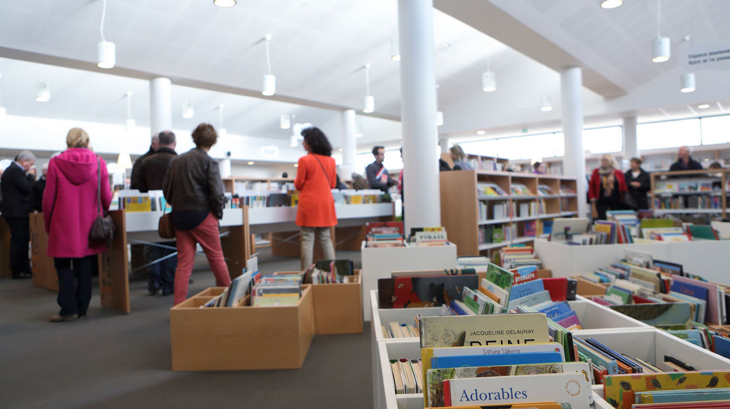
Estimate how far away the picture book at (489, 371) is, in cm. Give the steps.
Edges: (425, 383), (563, 370)
Actual size ≈ 29.3 cm
Size in pixels = √((563 - 425)² + (383 - 370)²) = 139 px
Focal length ≈ 420 px
Depth = focal length × actual size / size in pixels = 420 × 29.3 / 139 = 88.5 cm
